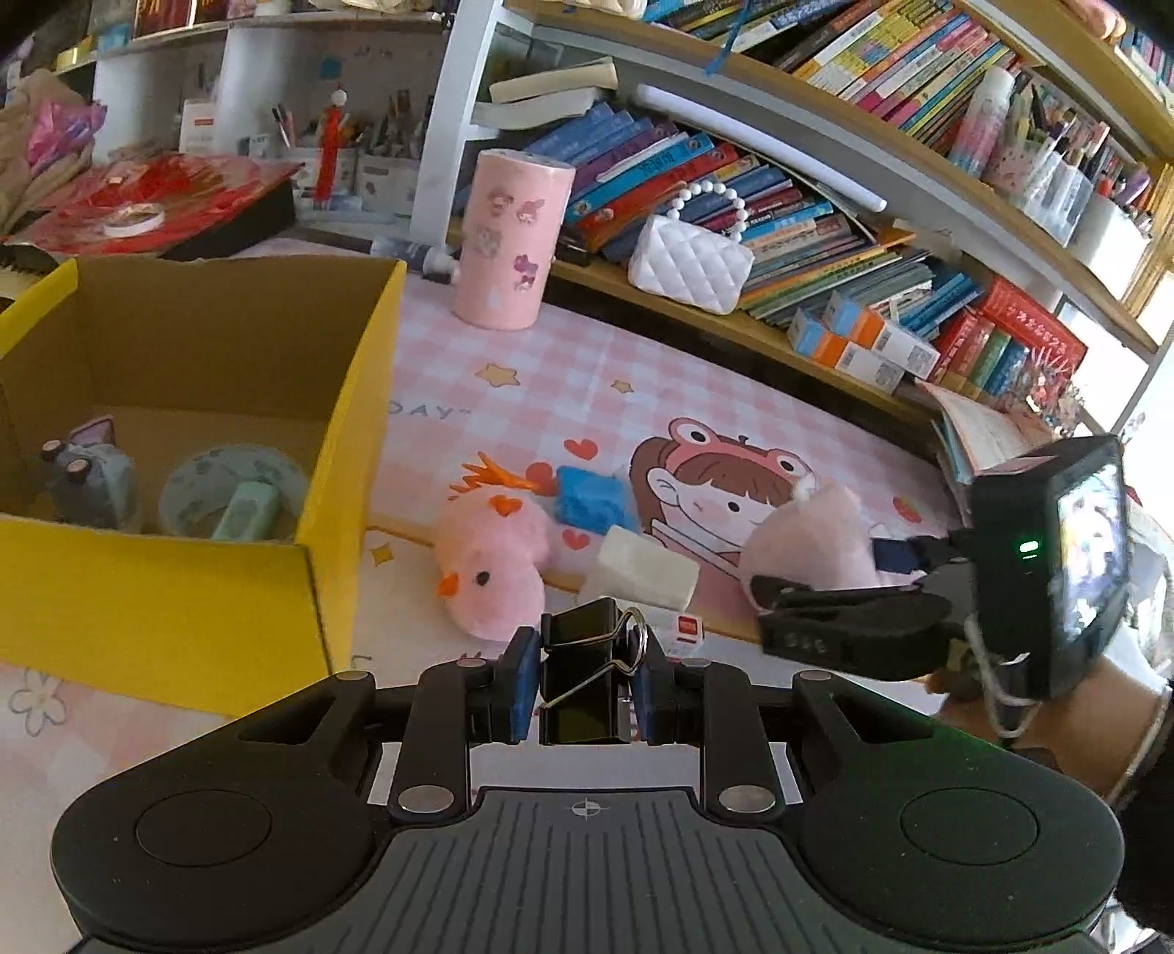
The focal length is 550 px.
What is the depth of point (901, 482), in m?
0.516
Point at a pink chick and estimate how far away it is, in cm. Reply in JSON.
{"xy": [491, 565], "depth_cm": 23.7}
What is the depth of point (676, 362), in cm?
54.9
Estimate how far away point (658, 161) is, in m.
0.525
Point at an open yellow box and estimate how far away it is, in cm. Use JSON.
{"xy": [183, 588], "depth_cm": 12.4}
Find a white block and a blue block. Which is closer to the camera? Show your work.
White block: at (646, 573), depth: about 26.7 cm
Blue block: at (595, 499), depth: about 32.1 cm
Depths: 26.7 < 32.1
Closer to the camera: white block
